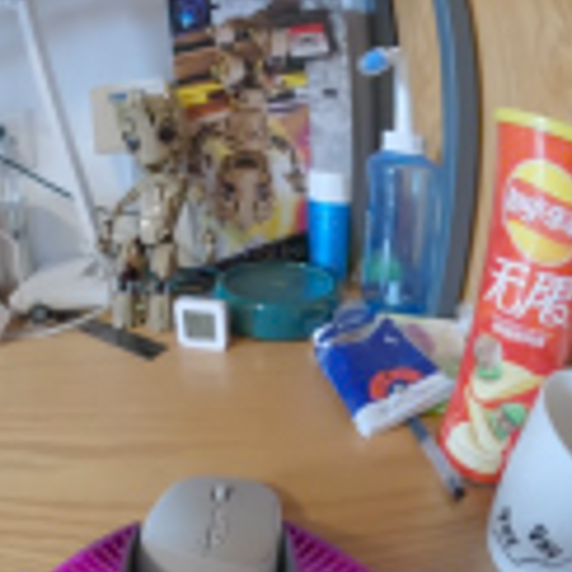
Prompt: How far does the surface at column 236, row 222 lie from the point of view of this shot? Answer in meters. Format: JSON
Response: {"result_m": 0.460}

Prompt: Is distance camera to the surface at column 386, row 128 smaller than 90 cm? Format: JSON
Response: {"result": true}

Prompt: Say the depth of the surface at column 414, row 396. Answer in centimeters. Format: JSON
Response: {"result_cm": 25.7}

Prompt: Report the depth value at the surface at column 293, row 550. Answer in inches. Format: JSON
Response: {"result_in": 4.7}

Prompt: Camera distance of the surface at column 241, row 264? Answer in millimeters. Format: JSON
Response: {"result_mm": 431}

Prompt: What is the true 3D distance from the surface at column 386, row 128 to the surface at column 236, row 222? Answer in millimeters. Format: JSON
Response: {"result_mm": 219}

